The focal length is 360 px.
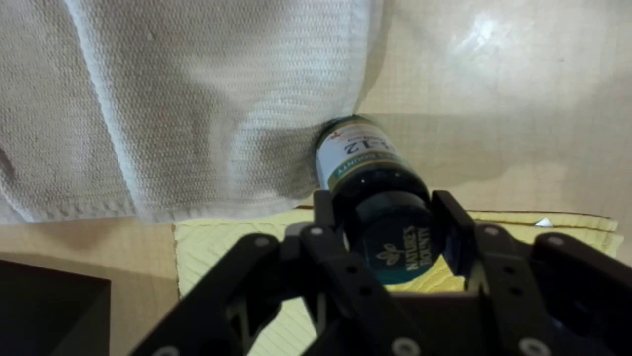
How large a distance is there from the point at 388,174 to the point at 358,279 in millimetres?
75

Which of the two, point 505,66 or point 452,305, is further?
point 505,66

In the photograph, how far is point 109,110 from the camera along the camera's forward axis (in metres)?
0.220

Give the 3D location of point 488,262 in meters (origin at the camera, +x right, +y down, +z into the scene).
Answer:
(0.048, 0.023, 0.101)

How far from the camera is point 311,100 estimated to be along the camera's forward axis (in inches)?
8.81

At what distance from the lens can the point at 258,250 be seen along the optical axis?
112 mm

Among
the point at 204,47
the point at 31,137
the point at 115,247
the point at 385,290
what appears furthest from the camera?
the point at 115,247

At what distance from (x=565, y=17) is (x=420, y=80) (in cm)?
9.0

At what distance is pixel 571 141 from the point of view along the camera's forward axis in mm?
247

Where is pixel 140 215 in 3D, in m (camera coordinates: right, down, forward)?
(-0.120, 0.025, 0.245)

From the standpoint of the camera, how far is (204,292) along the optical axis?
0.308ft

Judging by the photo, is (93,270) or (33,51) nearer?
(33,51)

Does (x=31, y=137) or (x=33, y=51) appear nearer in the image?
(x=33, y=51)

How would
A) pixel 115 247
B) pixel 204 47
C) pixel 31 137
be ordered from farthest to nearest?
pixel 115 247
pixel 31 137
pixel 204 47

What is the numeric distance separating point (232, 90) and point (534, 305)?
19.8 cm

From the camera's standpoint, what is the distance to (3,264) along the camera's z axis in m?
0.277

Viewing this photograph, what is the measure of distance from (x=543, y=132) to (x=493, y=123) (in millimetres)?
36

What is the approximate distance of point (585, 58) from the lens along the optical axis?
0.225 meters

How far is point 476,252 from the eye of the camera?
11.7cm

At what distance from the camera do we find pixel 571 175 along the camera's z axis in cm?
25.7

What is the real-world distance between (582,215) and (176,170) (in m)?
0.291

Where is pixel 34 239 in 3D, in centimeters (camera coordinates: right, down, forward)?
(-21.7, 4.5, 27.7)

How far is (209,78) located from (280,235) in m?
0.120
